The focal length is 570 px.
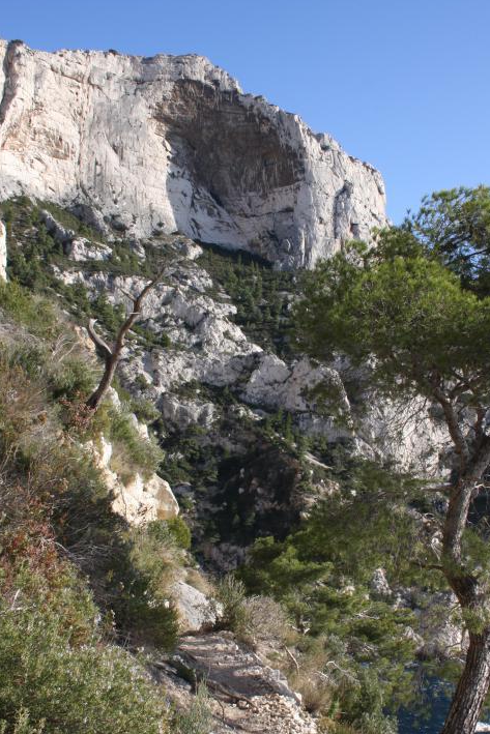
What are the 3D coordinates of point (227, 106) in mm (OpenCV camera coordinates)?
(-1493, -22639, 51832)

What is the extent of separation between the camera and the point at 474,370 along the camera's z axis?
530 cm

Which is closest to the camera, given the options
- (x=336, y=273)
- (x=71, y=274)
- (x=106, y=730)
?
(x=106, y=730)

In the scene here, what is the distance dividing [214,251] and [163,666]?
4716 cm

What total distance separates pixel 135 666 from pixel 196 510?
2760cm

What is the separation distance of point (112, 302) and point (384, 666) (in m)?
30.7

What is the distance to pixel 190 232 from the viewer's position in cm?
5032

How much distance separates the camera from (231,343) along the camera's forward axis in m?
39.0

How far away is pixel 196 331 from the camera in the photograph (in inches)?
1523

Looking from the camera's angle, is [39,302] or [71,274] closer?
[39,302]

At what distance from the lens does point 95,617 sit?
4.28 m

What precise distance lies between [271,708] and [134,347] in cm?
3079

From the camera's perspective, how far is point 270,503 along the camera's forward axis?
29.3 meters

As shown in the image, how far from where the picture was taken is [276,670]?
6.38 metres

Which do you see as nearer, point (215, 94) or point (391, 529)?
point (391, 529)

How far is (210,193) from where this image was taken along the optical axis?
5363cm

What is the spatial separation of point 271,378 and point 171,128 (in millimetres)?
27995

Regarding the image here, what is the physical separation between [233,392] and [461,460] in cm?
3160

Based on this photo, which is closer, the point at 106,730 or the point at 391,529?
the point at 106,730

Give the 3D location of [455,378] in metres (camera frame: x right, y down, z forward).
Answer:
(2.00, 0.11, 5.40)

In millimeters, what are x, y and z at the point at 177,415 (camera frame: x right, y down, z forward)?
(-3947, 2903, 33709)

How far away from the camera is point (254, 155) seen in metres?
53.3

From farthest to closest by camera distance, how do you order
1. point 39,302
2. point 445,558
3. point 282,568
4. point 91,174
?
point 91,174 → point 39,302 → point 282,568 → point 445,558
